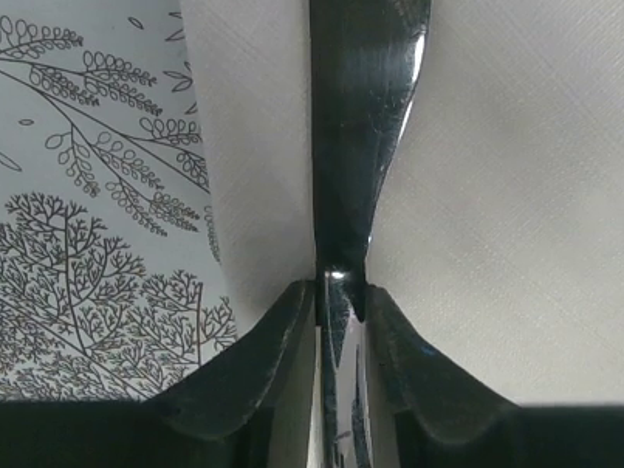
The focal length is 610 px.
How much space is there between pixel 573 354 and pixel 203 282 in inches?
4.03

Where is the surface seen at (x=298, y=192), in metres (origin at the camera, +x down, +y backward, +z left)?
(-0.009, -0.136, 0.003)

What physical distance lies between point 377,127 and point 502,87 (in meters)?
0.027

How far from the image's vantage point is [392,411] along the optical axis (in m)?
0.076

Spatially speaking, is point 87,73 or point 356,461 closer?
point 87,73

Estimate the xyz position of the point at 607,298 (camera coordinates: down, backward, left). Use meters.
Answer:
(0.017, -0.153, -0.076)

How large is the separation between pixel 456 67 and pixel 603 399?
0.113 m

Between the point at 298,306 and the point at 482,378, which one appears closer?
the point at 298,306

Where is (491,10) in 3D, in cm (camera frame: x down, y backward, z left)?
(-4.3, -11.4, -3.5)

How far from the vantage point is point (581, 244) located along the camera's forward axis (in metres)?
0.143

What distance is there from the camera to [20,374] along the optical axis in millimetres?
179

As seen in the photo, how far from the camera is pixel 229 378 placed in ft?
0.290

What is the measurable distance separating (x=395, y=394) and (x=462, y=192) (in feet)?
0.219

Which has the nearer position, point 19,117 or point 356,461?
point 19,117

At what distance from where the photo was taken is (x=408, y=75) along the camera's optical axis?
0.395 feet

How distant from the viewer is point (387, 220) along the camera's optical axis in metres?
0.142

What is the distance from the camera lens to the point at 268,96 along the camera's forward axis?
0.124m

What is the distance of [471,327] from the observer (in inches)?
6.29

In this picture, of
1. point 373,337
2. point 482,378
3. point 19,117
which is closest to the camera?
point 373,337

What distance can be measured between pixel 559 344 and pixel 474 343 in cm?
2.4

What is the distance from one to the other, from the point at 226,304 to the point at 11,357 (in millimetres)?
66

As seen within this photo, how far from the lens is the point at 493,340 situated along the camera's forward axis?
0.162m

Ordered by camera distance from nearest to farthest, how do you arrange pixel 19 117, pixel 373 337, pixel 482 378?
pixel 373 337 < pixel 19 117 < pixel 482 378
